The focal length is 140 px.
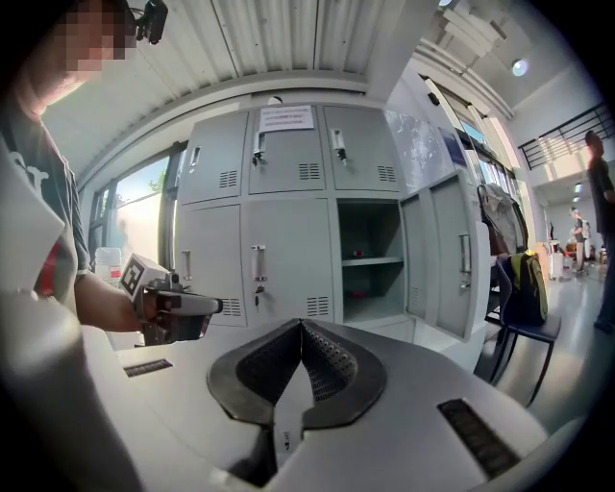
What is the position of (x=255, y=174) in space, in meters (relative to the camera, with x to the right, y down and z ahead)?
(-0.177, -0.251, 0.467)

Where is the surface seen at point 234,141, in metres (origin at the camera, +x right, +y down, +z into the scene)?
(-0.280, -0.416, 0.473)

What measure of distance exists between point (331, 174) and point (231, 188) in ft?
1.167

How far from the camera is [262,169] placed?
0.468m

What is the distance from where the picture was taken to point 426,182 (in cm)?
51.6

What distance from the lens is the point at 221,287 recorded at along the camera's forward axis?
1.459ft

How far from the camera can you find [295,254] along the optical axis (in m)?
0.448

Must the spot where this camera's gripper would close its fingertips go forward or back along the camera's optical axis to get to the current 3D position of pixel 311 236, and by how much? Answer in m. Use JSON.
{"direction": "forward", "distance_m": 0.348}

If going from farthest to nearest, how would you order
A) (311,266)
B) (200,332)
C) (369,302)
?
(369,302) → (311,266) → (200,332)

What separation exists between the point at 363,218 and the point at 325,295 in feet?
1.851

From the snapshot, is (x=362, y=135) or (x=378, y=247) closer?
(x=362, y=135)

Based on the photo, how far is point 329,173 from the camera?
0.471 m

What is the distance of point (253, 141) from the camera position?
47.4 cm

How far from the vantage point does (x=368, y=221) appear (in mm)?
843

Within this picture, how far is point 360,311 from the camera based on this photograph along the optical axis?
1.742ft

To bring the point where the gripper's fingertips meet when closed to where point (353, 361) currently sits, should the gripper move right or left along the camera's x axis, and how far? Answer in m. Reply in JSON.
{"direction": "right", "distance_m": 0.030}

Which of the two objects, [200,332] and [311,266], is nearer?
[200,332]

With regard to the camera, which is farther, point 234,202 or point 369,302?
point 369,302

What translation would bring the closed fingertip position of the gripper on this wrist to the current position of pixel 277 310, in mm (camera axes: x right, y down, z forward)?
(-82, 154, 328)

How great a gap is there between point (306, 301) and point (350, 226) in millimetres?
578

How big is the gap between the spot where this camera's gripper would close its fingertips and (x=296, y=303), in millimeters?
357

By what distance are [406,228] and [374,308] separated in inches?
13.58

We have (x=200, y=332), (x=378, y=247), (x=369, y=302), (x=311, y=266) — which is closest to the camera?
(x=200, y=332)

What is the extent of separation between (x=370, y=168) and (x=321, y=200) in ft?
0.766

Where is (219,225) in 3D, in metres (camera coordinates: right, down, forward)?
(-0.295, -0.070, 0.455)

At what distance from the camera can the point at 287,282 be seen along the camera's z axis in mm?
441

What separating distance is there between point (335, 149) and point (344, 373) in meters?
0.603
